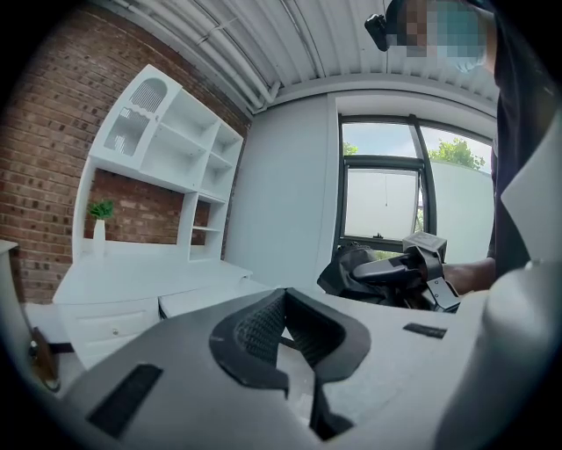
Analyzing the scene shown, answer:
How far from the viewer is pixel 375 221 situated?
3.935 ft

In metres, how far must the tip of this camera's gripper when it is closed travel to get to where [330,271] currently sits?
0.113

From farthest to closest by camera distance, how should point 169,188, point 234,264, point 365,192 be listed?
point 234,264 > point 365,192 > point 169,188

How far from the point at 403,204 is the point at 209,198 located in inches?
72.46

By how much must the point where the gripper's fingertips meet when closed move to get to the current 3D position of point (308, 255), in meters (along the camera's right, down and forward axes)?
(0.209, 0.210, 0.989)

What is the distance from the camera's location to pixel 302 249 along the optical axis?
112.6cm

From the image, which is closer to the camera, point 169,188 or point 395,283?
point 395,283

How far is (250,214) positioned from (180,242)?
2.390 ft

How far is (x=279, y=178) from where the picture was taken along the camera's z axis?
130.4cm

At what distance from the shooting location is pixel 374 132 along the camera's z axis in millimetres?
1238

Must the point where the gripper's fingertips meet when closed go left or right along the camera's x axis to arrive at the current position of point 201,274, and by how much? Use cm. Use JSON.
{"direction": "left", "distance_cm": 49.8}

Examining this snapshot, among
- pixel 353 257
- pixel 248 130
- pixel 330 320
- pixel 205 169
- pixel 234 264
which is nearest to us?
pixel 330 320

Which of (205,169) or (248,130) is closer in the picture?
(205,169)

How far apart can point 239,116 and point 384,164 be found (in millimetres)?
1866

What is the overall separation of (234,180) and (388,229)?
1.822 metres

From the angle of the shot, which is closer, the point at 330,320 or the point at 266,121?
the point at 330,320

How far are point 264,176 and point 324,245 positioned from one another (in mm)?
942

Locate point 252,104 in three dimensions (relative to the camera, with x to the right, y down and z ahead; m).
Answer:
(-0.390, -1.533, 1.325)

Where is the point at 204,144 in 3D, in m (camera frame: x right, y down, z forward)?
(-0.658, -0.667, 0.914)

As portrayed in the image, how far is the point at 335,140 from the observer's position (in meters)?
1.120

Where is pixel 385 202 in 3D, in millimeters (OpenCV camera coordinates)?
(1056, -226, 1170)

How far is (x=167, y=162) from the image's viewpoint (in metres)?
0.789

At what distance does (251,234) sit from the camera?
1.355 m

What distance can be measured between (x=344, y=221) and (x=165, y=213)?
5.421 ft

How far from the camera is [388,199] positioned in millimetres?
1158

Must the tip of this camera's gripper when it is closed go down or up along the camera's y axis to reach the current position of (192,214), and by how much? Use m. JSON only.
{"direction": "up", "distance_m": 0.129}

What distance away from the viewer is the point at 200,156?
90.0 cm
